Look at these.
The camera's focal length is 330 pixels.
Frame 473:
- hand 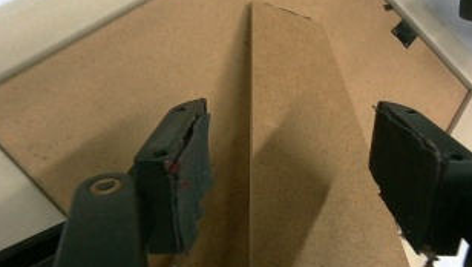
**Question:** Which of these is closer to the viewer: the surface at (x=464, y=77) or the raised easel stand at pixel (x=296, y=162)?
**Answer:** raised easel stand at pixel (x=296, y=162)

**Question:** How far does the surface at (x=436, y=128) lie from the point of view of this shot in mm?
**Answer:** 79

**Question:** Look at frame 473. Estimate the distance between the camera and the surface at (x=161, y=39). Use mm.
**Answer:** 147

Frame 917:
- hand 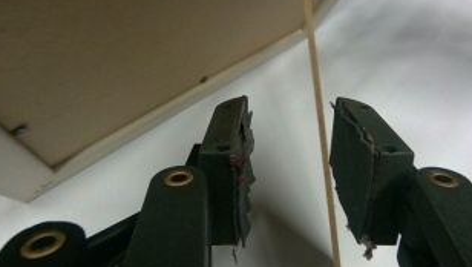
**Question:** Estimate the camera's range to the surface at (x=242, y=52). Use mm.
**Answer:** 231

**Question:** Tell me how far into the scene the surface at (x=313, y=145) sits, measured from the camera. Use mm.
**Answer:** 235

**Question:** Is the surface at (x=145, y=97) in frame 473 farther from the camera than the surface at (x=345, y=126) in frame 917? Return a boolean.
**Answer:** True

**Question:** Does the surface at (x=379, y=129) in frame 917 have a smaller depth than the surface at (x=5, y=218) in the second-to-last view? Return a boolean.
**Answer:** True

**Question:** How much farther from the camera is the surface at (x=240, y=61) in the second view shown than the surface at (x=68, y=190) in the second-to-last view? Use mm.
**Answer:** 126

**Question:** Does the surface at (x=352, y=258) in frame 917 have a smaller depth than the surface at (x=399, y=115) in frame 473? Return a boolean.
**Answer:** False

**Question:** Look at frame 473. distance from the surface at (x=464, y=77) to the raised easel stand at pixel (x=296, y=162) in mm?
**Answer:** 168

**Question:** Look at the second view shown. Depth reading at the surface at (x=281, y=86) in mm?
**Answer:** 266

